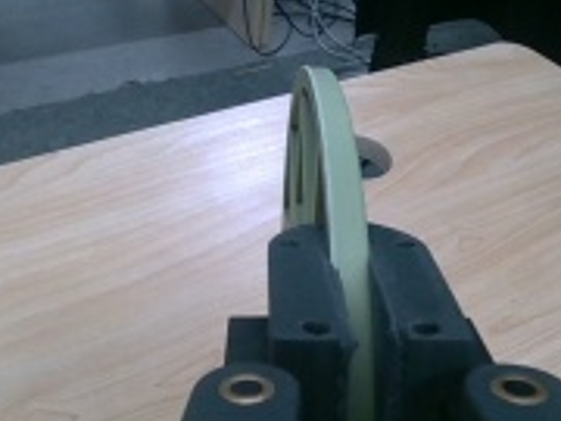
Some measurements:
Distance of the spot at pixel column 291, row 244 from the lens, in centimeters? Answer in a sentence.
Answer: The camera is separated from the spot at pixel column 291, row 244 by 10.6 centimeters.
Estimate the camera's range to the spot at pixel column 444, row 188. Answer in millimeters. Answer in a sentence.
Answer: The range from the camera to the spot at pixel column 444, row 188 is 446 millimeters.
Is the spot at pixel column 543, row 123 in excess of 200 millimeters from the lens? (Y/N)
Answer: Y.
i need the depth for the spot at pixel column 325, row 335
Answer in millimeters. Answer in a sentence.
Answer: The spot at pixel column 325, row 335 lies at roughly 78 millimeters from the camera.
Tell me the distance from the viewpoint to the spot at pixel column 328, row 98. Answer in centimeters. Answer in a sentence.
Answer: The z-distance from the camera to the spot at pixel column 328, row 98 is 12.7 centimeters.
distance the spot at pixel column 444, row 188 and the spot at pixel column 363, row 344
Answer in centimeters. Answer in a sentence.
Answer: In the real scene, the spot at pixel column 444, row 188 and the spot at pixel column 363, row 344 are separated by 37.1 centimeters, point to point.
